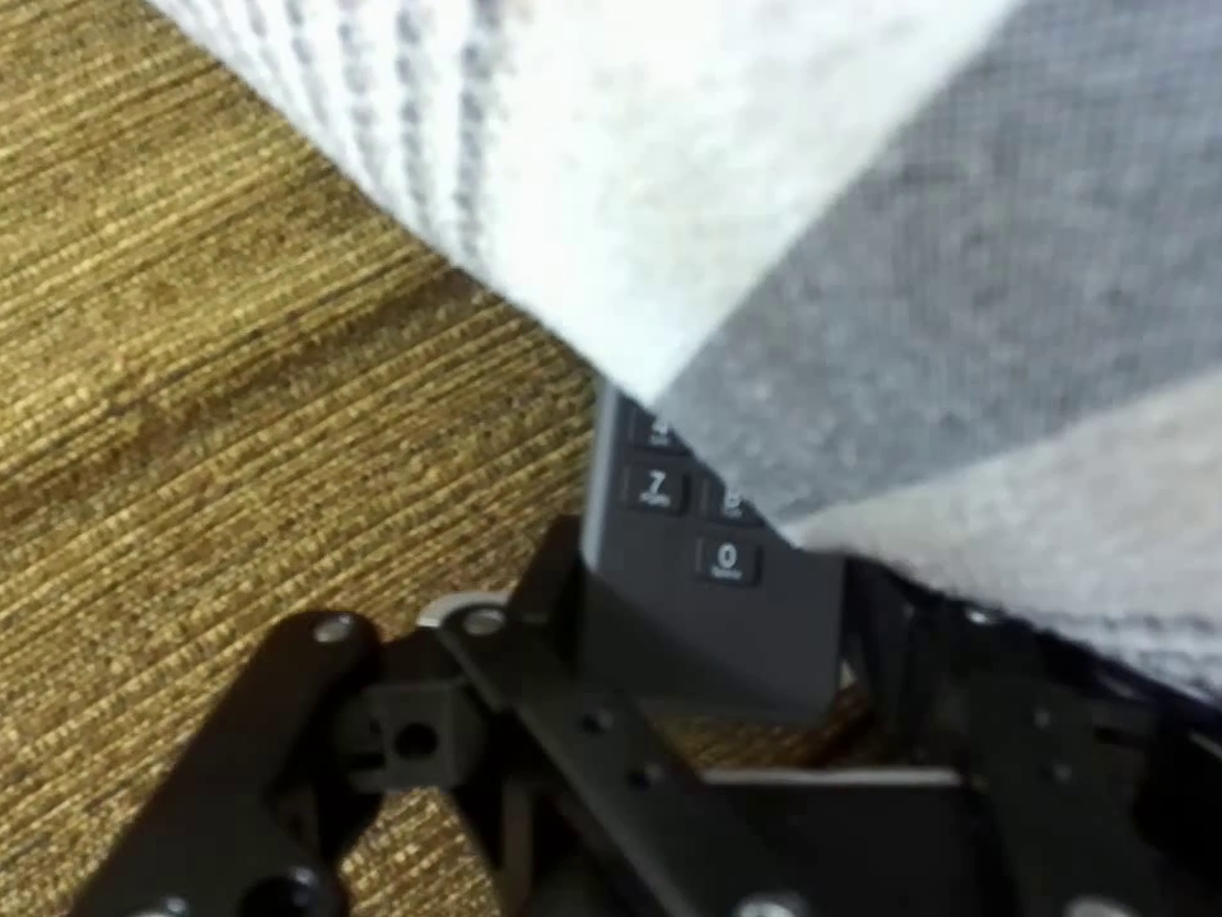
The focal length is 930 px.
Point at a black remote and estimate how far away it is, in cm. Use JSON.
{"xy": [695, 643], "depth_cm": 14.6}
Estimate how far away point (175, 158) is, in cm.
16.2
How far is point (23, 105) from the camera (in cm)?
16.0
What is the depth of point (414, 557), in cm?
16.0
